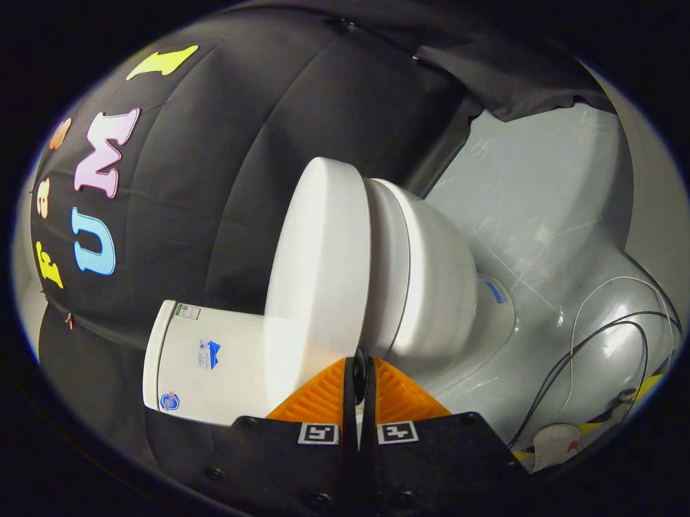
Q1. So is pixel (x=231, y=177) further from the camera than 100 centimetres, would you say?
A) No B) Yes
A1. A

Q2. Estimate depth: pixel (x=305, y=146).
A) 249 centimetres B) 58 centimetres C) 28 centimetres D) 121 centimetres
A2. B

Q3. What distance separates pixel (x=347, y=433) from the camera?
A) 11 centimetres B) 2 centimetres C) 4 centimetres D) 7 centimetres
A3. D

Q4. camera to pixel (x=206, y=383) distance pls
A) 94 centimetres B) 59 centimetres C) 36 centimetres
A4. C

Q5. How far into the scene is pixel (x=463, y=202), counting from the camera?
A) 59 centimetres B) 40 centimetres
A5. A

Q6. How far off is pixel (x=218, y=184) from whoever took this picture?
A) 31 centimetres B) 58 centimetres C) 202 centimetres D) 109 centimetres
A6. B

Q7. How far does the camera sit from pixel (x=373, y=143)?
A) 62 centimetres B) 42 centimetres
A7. A

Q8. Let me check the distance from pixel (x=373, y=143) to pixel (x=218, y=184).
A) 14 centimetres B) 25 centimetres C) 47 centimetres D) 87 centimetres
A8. C

